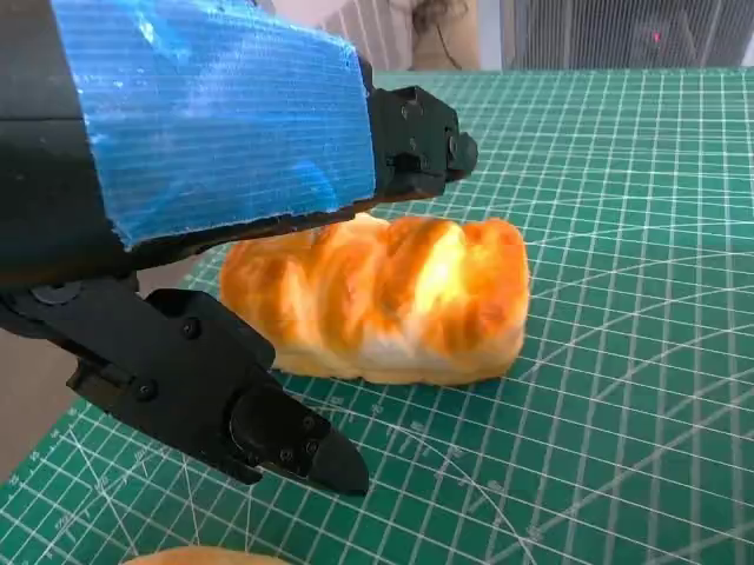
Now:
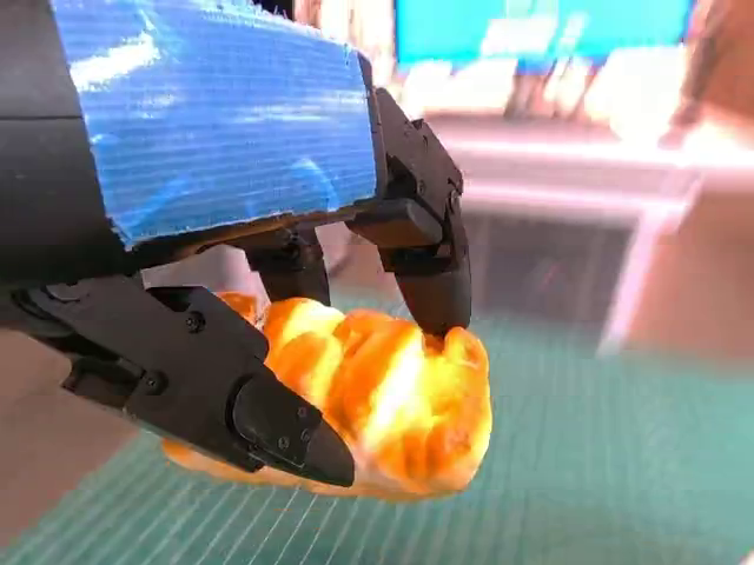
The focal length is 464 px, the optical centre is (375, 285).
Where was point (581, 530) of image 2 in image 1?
[711, 278]
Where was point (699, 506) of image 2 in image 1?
out of view
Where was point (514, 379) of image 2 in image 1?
[623, 134]
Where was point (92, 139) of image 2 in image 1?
on the gripper
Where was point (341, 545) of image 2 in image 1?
hidden
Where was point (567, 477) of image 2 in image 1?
[693, 228]
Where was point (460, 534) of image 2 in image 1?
[564, 296]
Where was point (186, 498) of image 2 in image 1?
hidden
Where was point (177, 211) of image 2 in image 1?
on the gripper
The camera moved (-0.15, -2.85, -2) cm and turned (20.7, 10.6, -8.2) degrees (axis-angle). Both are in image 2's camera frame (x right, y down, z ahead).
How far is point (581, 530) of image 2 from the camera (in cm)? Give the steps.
In image 1: (711, 278)
Lens distortion: small
Corrected for the turn = (711, 278) rotated by (-20.7, -10.6, 8.2) degrees = (600, 485)
Shift in y = 485 - 530 = -45 px
Pixels from centre = 485 - 285 = 200 px
Depth = (focal length * move down - pixels from centre * move ahead) / shift = (464 * (-2.85) - 200 * (-2)) / (-45) = (-1322.4 - (-400)) / (-45) = -922.4 / (-45) = 20.5 cm
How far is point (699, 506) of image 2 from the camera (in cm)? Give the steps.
In image 1: out of view, so can't triangulate
Estimated depth: about 20.7 cm
